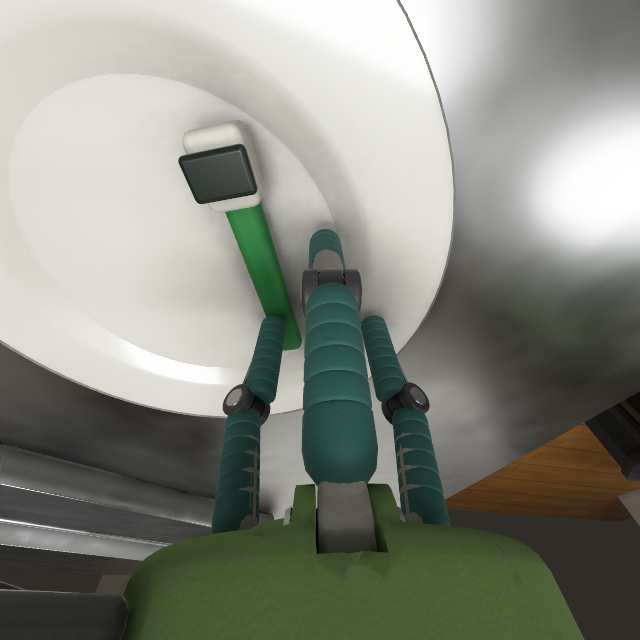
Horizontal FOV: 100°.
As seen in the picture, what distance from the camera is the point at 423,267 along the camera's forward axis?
13.2 centimetres

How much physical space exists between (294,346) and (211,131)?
0.11m

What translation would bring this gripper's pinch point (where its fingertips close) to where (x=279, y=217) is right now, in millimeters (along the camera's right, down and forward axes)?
(-21, -45, -6)

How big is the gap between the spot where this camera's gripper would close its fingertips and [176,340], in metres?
0.11

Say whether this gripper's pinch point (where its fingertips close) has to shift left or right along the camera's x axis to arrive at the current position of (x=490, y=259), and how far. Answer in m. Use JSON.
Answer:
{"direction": "right", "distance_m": 0.092}

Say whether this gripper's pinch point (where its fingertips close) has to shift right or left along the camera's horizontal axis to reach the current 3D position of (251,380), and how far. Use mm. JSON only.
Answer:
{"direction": "left", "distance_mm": 31}

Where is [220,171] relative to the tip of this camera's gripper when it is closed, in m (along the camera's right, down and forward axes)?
(-0.037, -0.049, -0.039)

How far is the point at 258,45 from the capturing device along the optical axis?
8.2 centimetres

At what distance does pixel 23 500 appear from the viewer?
0.39m

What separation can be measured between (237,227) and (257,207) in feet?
0.04

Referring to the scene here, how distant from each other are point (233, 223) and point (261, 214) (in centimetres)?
1.3

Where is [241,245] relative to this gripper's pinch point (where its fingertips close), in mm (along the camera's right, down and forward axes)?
(-38, -31, -9)

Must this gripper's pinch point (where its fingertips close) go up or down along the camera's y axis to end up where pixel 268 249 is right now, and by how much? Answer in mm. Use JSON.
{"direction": "up", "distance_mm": 30}

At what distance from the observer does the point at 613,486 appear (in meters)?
3.15

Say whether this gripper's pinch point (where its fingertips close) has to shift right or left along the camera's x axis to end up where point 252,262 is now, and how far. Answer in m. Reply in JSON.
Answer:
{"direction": "left", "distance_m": 0.034}

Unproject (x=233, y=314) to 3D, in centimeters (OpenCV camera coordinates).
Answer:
(-5.3, -0.3, 16.3)

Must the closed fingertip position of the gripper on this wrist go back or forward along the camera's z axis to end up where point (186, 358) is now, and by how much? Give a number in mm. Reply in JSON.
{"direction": "forward", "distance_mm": 57}

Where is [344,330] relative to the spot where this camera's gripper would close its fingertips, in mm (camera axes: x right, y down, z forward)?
(3, 5, -73)

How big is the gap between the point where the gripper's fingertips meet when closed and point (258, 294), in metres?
0.04

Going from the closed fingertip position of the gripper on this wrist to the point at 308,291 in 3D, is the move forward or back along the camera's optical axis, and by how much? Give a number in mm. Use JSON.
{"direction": "back", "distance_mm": 62}
